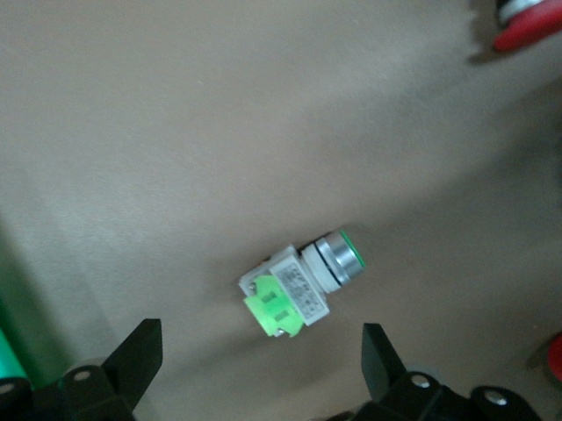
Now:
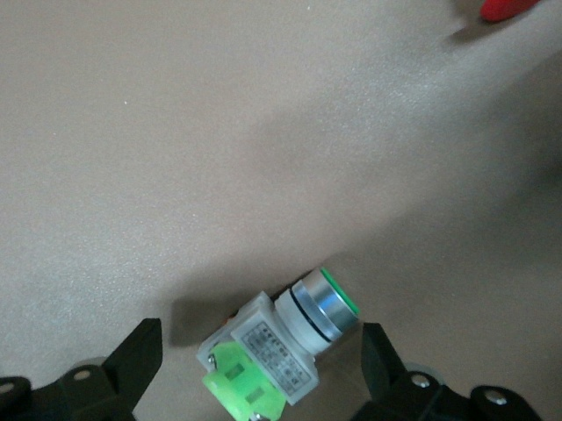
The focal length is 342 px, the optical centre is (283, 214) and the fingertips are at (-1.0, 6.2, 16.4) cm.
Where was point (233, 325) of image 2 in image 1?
[269, 264]
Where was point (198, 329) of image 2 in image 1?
[237, 267]
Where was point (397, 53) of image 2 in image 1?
[421, 67]
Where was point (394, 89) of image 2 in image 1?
[415, 96]
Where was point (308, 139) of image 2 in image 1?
[341, 129]
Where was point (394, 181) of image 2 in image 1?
[405, 170]
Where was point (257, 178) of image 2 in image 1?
[297, 155]
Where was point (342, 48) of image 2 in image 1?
[377, 57]
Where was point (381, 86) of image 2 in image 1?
[405, 92]
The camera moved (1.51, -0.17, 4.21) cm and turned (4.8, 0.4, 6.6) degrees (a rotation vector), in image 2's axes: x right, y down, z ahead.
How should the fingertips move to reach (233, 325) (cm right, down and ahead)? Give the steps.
Match in image 1: (269, 264)
Lens distortion: small
With the camera's turn undone = (269, 264) rotated by (-4.8, -0.4, -6.6) degrees = (274, 295)
Disparity in x = 274 − 233 = 41 px
Pixels from centre = 274 − 283 = -9 px
Depth = (focal length × move right − pixels from centre × move ahead) / disparity = (342 × 1.51 − (-9) × 4.21) / 41 = (516.42 − (-37.89)) / 41 = 554.31 / 41 = 13.5 cm
Right of the camera = (x − centre x) × depth / focal length = (233 − 283) × 13.5 / 342 = -2.0 cm
Down from the camera = (y − centre y) × depth / focal length = (325 − 214) × 13.5 / 342 = 4.4 cm
Offset = (right, down, depth) − fingertips = (-2.0, 4.4, 13.5) − (-1.0, 6.2, 16.4) = (-1.0, -1.8, -2.9) cm
Between the fingers? no
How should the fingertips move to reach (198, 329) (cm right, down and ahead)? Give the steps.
Match in image 1: (237, 267)
Lens distortion: small
With the camera's turn undone = (237, 267) rotated by (-4.8, -0.4, -6.6) degrees = (242, 302)
Disparity in x = 242 − 198 = 44 px
Pixels from centre = 242 − 283 = -41 px
Depth = (focal length × move right − pixels from centre × move ahead) / disparity = (342 × 1.51 − (-41) × 4.21) / 44 = (516.42 − (-172.61)) / 44 = 689.03 / 44 = 15.7 cm
Right of the camera = (x − centre x) × depth / focal length = (198 − 283) × 15.7 / 342 = -3.9 cm
Down from the camera = (y − centre y) × depth / focal length = (329 − 214) × 15.7 / 342 = 5.3 cm
Offset = (right, down, depth) − fingertips = (-3.9, 5.3, 15.7) − (-1.0, 6.2, 16.4) = (-2.9, -0.9, -0.7) cm
Between the fingers? maybe
